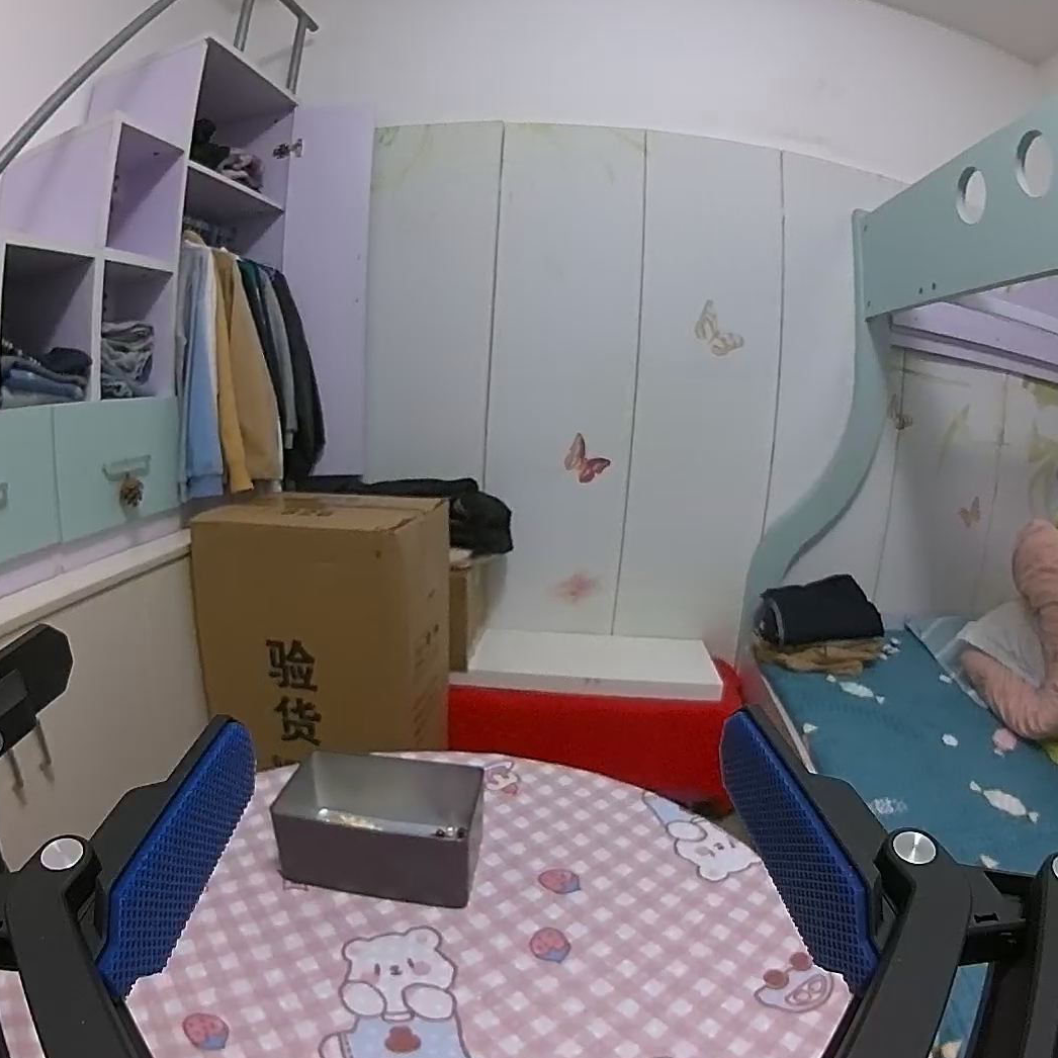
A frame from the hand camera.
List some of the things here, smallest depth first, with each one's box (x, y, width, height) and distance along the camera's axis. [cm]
- gray metal box: [270, 751, 213, 157], 48.0 cm
- folded dark clothing: [38, 347, 54, 32], 89.8 cm
- brown cardboard box: [190, 494, 258, 275], 111.4 cm
- hanging yellow garment: [213, 250, 70, 231], 132.4 cm
- folded dark clothing: [758, 575, 126, 73], 143.6 cm
- red storage bench: [448, 660, 294, 148], 146.3 cm
- brown cardboard box: [449, 556, 46, 116], 151.9 cm
- black bag: [332, 478, 181, 77], 153.7 cm

